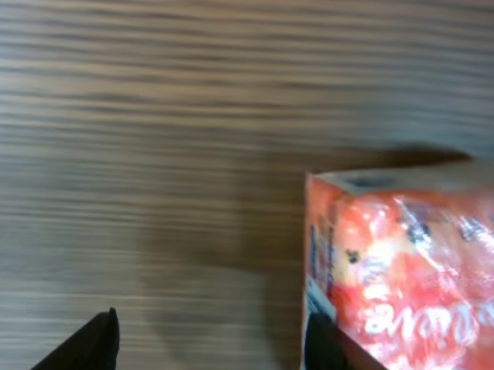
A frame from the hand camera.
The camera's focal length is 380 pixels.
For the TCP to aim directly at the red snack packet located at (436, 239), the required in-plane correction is 5.0 centimetres right and 2.6 centimetres up.
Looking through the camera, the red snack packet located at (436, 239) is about 8.5 centimetres away.
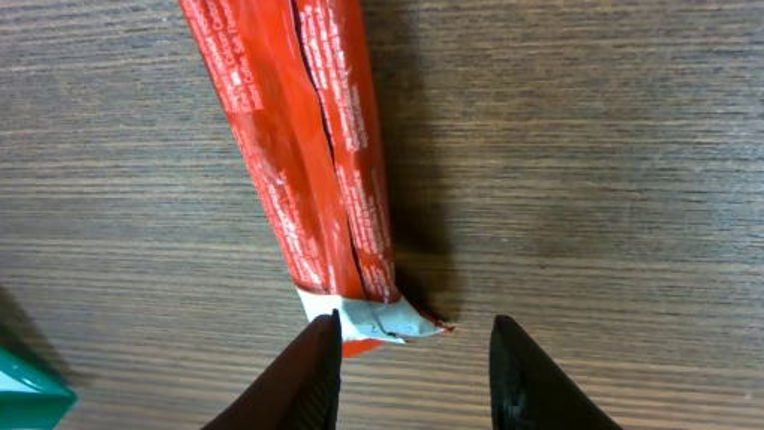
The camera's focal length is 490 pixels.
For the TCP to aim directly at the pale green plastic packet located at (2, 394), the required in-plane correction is 14.8 centimetres left and 7.7 centimetres down.
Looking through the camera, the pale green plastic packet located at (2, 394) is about 17.2 centimetres away.
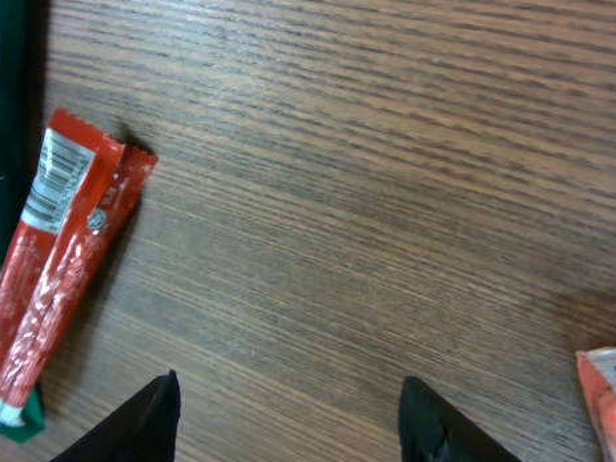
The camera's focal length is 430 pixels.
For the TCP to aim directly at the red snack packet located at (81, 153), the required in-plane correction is 6.5 centimetres left and 3.9 centimetres up.
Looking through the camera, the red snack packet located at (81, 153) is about 13.4 centimetres away.
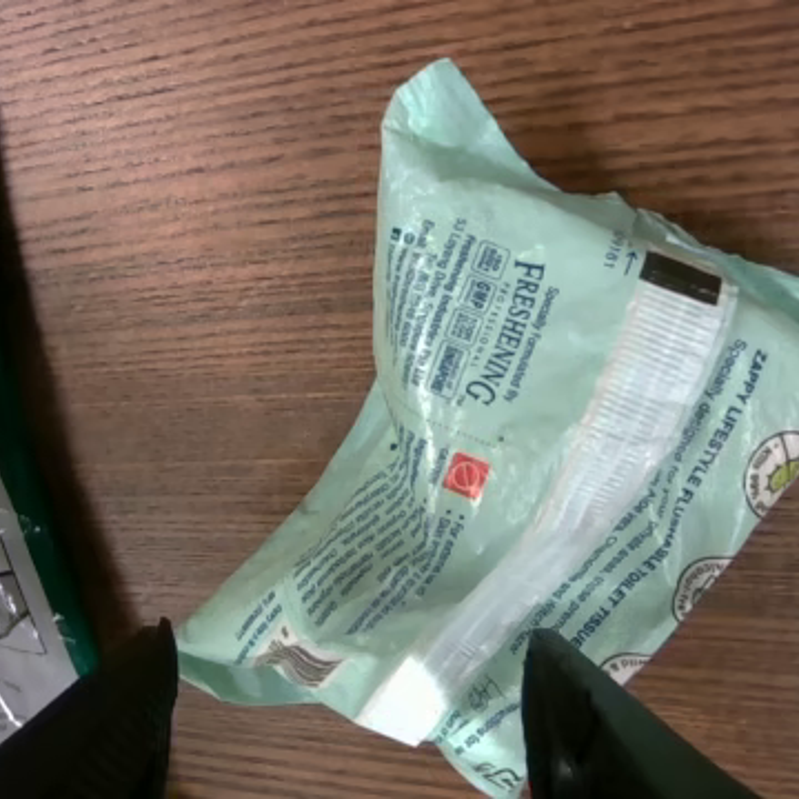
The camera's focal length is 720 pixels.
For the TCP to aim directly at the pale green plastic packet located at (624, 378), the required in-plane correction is 3.6 centimetres right and 3.5 centimetres up.
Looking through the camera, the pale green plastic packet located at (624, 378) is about 9.3 centimetres away.
